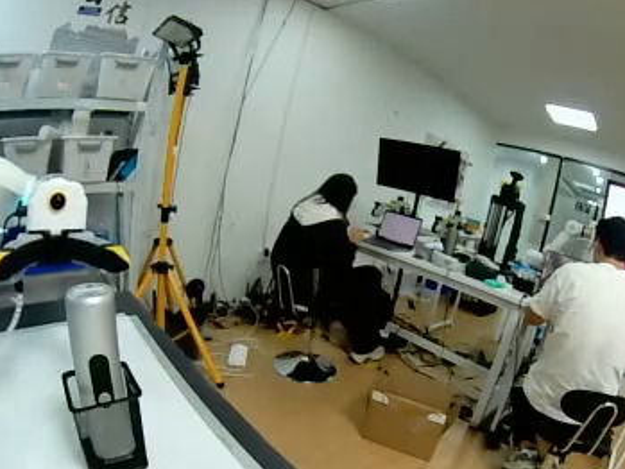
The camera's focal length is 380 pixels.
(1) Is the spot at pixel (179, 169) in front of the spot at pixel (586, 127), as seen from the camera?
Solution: Yes.
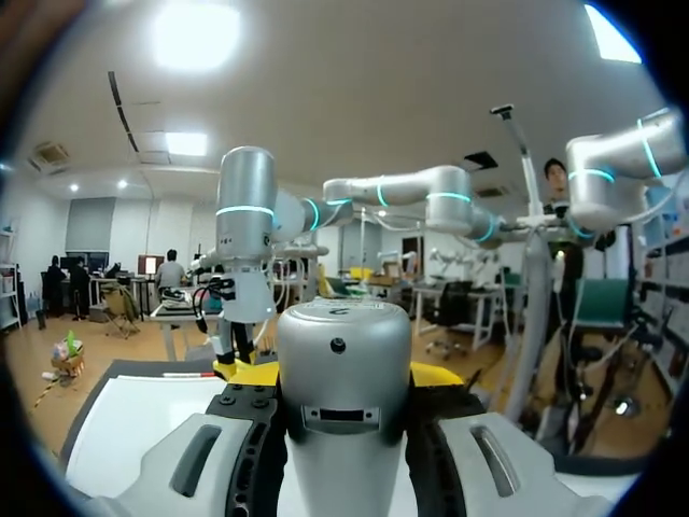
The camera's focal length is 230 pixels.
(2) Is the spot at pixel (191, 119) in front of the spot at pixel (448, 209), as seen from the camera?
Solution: No.
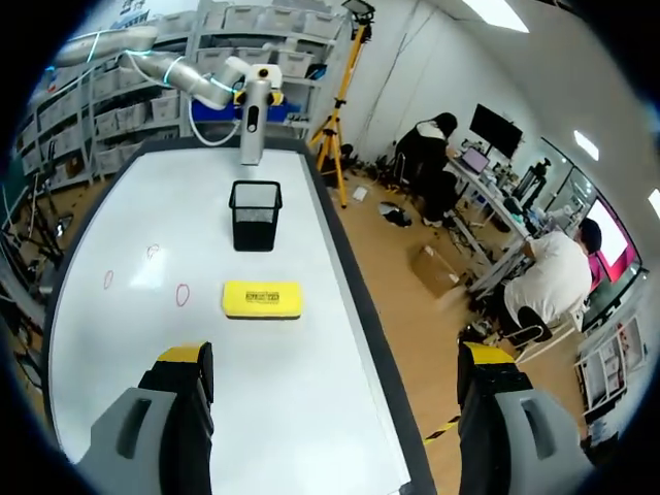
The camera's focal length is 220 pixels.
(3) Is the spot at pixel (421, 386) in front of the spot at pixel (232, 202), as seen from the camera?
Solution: No.
